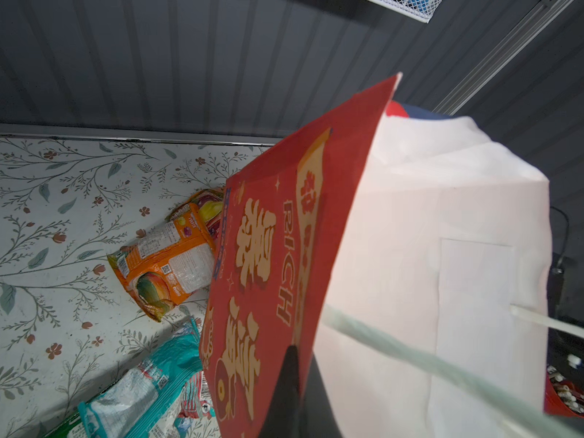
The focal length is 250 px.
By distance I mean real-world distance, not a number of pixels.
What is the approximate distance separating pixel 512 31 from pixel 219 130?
2.304 feet

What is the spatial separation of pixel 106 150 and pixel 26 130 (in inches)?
4.67

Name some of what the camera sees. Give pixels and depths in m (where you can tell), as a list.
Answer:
- paper bag [421, 246]
- orange packet [164, 261]: 0.370 m

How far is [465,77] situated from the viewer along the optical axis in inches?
25.08

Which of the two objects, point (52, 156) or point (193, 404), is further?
point (52, 156)

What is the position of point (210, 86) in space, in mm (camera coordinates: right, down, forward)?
(-158, -242, 485)

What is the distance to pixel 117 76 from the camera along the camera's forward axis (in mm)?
424

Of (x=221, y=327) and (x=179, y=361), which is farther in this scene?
(x=179, y=361)

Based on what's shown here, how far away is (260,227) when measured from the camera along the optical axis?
0.138 meters

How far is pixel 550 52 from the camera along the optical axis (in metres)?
0.505

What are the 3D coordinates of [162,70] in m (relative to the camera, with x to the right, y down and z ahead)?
(-0.225, -0.241, 0.434)

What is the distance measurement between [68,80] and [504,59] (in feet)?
2.949

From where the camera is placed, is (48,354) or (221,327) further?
(48,354)

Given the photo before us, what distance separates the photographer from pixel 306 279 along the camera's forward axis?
0.086 m

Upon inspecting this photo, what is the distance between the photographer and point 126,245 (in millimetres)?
411

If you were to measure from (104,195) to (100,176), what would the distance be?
0.037 m

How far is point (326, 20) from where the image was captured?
428 mm

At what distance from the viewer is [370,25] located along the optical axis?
0.455m
